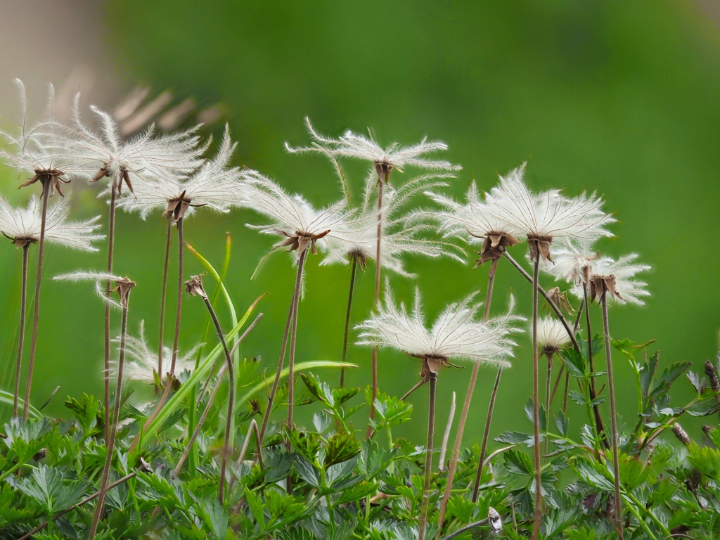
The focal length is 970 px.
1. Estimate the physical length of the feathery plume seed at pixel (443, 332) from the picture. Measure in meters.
Approx. 0.037 m
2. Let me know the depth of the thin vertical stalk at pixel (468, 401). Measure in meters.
Approx. 0.229 m
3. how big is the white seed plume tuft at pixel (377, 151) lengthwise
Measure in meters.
Approx. 0.048 m
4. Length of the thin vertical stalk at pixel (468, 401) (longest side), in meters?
Approx. 0.064 m
